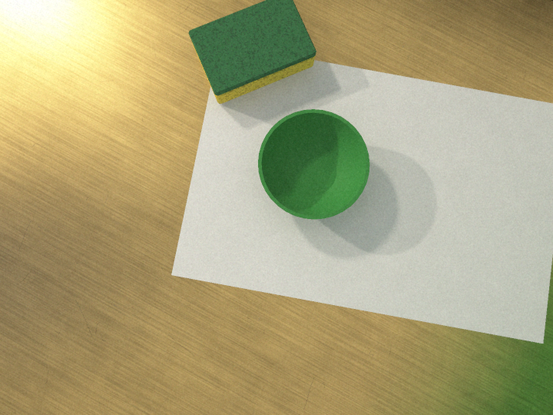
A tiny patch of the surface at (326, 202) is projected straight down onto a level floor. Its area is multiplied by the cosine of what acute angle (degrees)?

50

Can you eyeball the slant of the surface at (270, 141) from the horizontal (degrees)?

67

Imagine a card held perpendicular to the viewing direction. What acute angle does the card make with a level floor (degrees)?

6

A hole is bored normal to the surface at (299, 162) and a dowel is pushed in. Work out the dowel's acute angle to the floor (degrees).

90

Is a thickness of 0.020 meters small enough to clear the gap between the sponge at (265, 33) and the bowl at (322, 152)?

Yes.

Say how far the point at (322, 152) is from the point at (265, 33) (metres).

0.115

